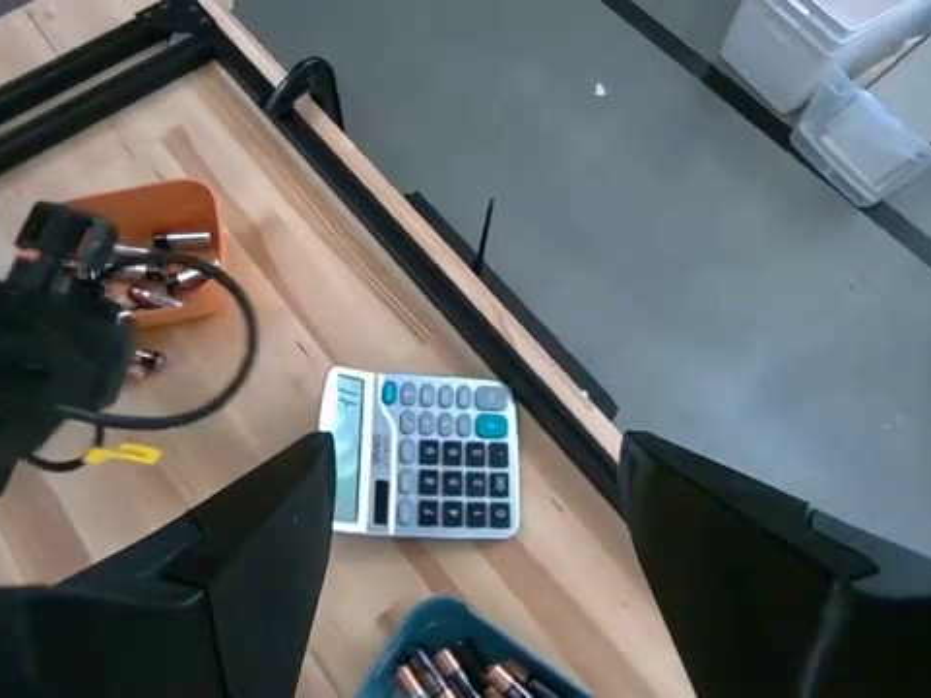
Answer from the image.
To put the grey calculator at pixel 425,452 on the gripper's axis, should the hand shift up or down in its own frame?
Down

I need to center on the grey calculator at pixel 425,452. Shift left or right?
Left

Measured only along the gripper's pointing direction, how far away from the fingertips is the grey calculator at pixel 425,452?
Approx. 0.306 m

